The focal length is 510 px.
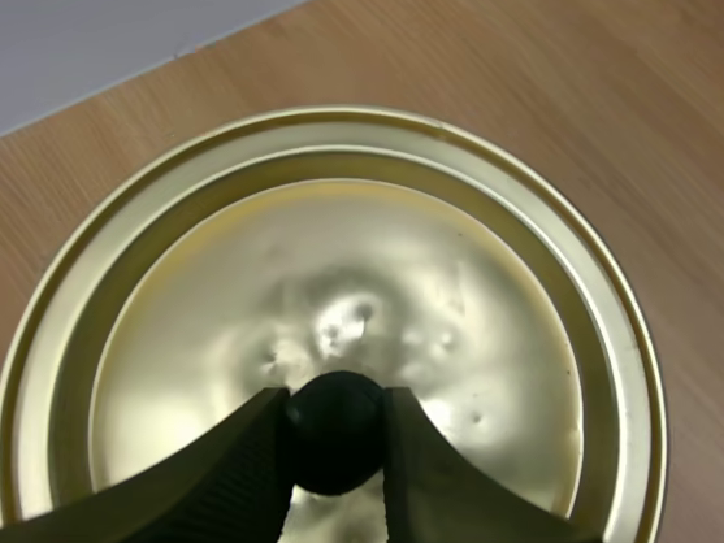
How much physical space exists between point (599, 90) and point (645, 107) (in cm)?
3.4

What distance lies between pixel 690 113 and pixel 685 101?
1.0 cm

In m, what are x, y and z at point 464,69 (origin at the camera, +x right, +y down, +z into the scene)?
(0.074, -0.145, 0.360)

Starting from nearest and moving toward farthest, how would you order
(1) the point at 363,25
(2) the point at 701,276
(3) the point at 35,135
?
1. (2) the point at 701,276
2. (3) the point at 35,135
3. (1) the point at 363,25

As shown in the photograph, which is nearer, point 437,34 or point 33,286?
point 33,286

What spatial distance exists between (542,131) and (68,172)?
31.2 centimetres

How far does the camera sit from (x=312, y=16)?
0.38 m

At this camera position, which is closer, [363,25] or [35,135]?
[35,135]

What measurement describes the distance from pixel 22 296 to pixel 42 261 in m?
0.02

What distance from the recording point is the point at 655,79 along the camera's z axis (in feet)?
1.17

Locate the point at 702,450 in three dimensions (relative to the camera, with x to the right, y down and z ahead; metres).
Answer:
(0.187, 0.098, 0.263)

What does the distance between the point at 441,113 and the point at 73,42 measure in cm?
25.7

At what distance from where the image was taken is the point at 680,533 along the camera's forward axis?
24.8cm

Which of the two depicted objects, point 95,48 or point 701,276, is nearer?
point 701,276

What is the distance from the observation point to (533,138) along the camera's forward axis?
33.8 centimetres

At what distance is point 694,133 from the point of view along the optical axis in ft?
1.11

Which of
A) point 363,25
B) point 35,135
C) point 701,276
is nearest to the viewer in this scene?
point 701,276

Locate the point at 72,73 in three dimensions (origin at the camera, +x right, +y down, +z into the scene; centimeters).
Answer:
(-19.1, -13.1, 34.4)

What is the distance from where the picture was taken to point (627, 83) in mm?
355

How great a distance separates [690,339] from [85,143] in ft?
1.31

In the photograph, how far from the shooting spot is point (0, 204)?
32.5cm

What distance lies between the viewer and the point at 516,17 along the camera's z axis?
379 millimetres

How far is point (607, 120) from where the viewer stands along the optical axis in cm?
34.3
